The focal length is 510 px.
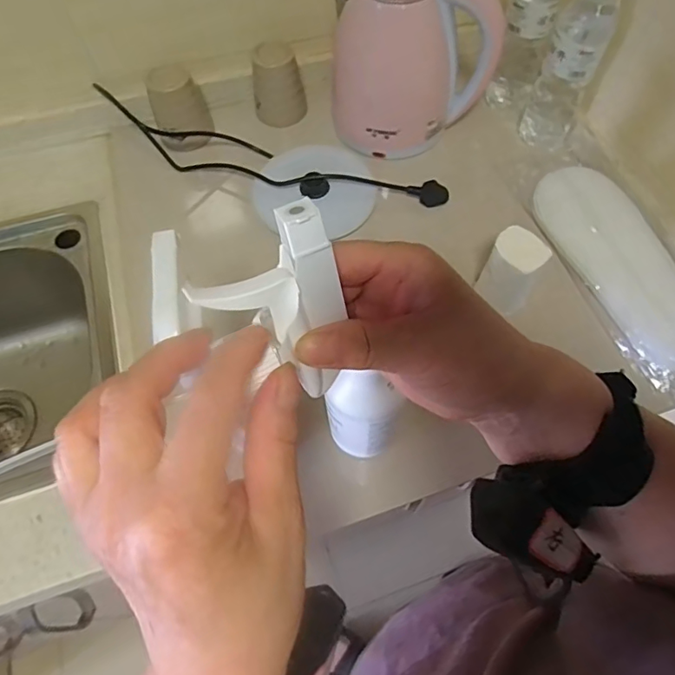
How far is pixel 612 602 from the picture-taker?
28.6cm

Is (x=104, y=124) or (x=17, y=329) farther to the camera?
(x=17, y=329)

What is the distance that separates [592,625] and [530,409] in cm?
14.2

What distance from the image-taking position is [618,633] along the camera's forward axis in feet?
0.875

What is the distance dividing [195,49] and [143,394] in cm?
77.5

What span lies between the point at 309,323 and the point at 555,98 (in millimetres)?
575

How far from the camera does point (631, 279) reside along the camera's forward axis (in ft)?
1.827

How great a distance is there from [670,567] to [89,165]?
764 millimetres

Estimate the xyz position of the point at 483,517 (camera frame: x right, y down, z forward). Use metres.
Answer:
(0.069, 0.084, 0.245)

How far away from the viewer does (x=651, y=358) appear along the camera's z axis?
1.698 feet

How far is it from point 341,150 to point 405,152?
0.087 meters

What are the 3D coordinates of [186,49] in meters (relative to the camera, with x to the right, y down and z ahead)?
(-0.236, -0.452, 0.782)

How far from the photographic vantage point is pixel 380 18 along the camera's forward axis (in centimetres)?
55.8

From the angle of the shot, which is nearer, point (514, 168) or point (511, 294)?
point (511, 294)

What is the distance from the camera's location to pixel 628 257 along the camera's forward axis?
0.565 meters

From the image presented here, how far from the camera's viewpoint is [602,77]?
1.965ft

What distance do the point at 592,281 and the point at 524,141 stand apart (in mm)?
239

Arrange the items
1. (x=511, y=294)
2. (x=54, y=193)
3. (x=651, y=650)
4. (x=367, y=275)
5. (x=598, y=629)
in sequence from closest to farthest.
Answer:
(x=367, y=275)
(x=651, y=650)
(x=598, y=629)
(x=511, y=294)
(x=54, y=193)

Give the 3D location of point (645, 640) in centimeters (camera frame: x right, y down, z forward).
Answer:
(15.0, 14.6, 25.1)

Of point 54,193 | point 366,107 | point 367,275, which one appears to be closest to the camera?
point 367,275

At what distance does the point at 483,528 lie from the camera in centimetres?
24.3

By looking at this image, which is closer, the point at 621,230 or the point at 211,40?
the point at 621,230

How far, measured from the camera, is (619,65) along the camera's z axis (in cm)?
57.2
